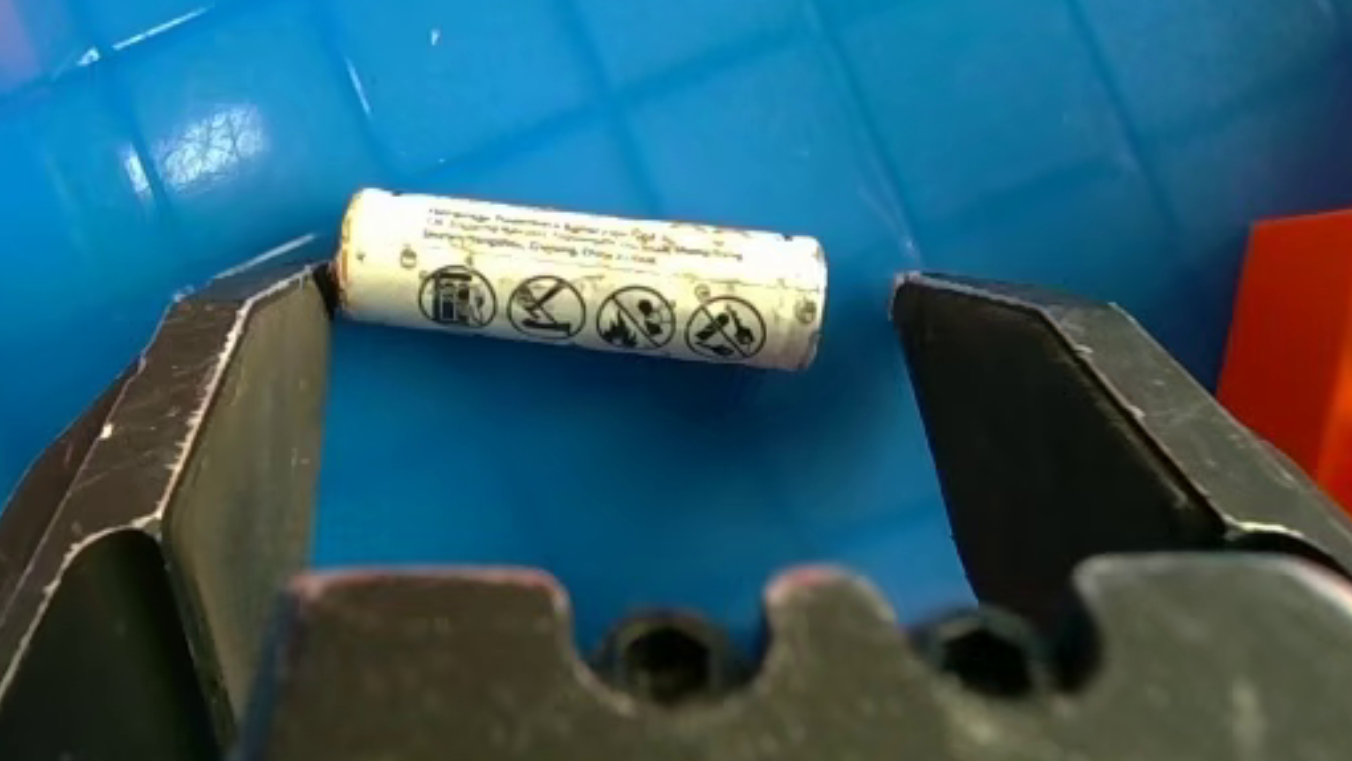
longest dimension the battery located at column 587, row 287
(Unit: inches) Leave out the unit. 1.8
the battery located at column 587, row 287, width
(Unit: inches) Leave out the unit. 0.5
